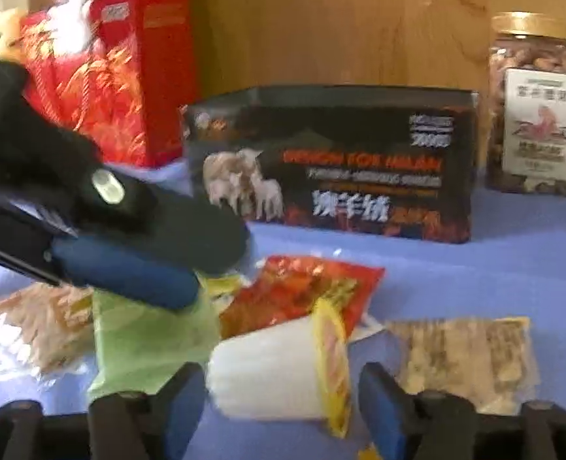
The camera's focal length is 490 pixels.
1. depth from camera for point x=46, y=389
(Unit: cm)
19.4 centimetres
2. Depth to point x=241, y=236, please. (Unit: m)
0.117 metres
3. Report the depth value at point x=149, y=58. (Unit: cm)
47.6 centimetres
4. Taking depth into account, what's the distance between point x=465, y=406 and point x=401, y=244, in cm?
21.9 centimetres
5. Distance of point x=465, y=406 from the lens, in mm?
86 millimetres
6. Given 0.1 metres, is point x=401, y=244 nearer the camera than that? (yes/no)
no
